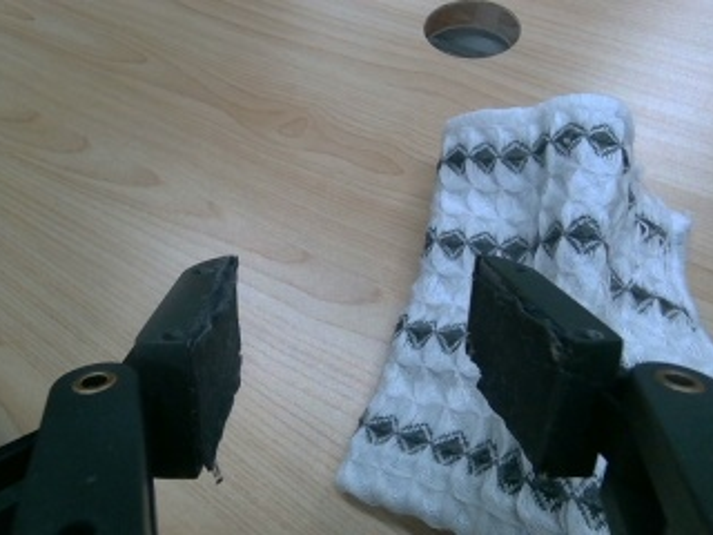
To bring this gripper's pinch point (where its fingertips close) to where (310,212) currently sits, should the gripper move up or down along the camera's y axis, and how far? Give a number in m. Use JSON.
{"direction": "up", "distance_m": 0.030}

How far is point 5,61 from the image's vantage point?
27.0 centimetres

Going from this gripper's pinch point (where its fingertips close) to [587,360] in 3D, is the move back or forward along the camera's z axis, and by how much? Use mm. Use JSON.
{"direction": "back", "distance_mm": 41}

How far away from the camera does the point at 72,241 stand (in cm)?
20.3

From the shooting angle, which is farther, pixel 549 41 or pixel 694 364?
pixel 549 41

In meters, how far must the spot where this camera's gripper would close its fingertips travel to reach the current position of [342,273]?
0.079

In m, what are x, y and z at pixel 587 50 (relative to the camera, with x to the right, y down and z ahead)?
(0.114, -0.108, 0.250)

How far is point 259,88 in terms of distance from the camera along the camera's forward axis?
0.809 ft

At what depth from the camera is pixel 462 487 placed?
131 millimetres

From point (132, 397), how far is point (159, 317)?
0.016m

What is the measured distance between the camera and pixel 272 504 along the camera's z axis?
15.1 cm

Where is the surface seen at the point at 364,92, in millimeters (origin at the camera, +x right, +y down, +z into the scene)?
(3, -87, 242)

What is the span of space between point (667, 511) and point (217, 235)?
17.8 cm

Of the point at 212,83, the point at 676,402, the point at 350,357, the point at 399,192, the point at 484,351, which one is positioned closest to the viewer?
the point at 676,402

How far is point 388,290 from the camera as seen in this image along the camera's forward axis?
18.7 cm

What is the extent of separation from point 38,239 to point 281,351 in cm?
12.6

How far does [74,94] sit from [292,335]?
0.192 metres

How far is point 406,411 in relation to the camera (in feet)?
0.502

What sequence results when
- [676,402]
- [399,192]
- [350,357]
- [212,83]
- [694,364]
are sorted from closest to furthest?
[676,402]
[694,364]
[350,357]
[399,192]
[212,83]

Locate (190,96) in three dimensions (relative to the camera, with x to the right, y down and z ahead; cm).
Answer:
(-8.7, -8.9, 24.6)

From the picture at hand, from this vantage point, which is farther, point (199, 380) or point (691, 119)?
point (691, 119)

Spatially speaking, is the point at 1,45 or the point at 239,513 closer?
the point at 239,513

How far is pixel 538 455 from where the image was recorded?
7.7 cm

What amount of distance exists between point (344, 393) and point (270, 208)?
0.087 metres

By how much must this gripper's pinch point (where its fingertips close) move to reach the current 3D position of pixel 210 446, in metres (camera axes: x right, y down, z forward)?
(-0.022, 0.021, -0.039)

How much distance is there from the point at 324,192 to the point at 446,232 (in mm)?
61

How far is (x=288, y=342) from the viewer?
7.01 inches
